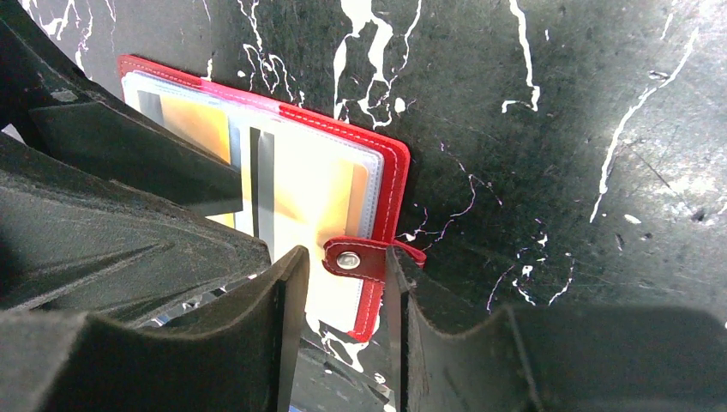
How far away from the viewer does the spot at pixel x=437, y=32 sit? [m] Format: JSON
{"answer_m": 0.113}

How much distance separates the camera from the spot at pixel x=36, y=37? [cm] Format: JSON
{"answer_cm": 12.7}

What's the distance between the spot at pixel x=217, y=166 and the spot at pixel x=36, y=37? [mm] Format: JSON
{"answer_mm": 73}

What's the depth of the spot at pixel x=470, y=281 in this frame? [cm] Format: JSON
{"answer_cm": 14.5}

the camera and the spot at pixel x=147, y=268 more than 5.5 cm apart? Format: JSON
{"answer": true}

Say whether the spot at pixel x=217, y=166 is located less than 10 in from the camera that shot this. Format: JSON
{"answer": true}

